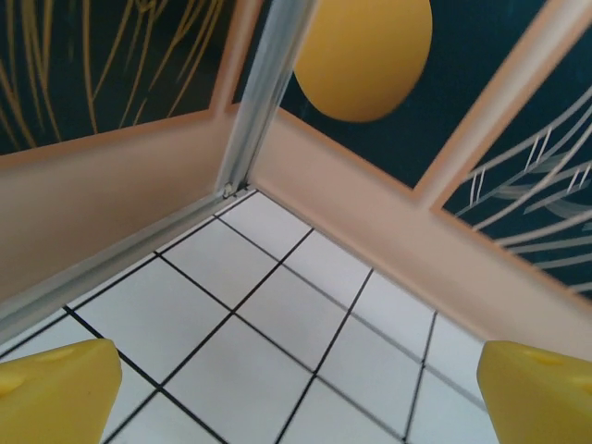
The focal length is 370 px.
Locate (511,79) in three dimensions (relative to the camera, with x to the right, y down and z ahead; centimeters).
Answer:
(22.6, -15.1, 37.6)

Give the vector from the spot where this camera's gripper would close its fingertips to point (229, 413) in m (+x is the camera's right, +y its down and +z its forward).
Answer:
(-0.053, 0.117, 0.196)

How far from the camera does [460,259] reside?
47.3 centimetres

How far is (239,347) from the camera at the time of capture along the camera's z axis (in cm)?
33.7

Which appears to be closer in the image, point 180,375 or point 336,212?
point 180,375

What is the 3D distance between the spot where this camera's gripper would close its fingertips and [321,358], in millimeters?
288

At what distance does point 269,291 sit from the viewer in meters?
0.40

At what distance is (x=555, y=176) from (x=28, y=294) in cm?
52.1

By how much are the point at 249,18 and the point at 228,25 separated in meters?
0.03

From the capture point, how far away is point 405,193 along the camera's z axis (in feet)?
1.55

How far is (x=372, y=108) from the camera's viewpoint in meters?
0.45

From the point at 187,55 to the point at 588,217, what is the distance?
45.1cm

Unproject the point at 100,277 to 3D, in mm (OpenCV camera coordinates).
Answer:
(-179, 50, 336)

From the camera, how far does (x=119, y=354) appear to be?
0.956ft

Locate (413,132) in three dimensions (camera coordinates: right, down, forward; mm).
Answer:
(144, -111, 442)

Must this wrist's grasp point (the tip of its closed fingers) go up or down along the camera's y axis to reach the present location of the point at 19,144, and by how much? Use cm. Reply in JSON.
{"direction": "up", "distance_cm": 8.9}

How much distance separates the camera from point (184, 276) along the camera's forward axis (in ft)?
1.23

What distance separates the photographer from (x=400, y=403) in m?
0.36

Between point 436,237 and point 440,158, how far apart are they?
104 mm

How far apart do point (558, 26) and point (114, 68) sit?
0.40 metres

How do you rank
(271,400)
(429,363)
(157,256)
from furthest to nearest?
(429,363) → (157,256) → (271,400)

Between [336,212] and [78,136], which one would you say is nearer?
[78,136]

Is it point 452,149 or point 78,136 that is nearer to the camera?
point 78,136

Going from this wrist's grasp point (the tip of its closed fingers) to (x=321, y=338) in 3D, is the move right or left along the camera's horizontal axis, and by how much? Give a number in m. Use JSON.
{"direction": "right", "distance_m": 0.027}

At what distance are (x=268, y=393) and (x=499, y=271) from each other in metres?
0.33

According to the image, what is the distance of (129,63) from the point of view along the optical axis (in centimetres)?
29.5

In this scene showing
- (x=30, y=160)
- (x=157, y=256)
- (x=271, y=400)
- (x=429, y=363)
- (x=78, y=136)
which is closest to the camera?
(x=30, y=160)
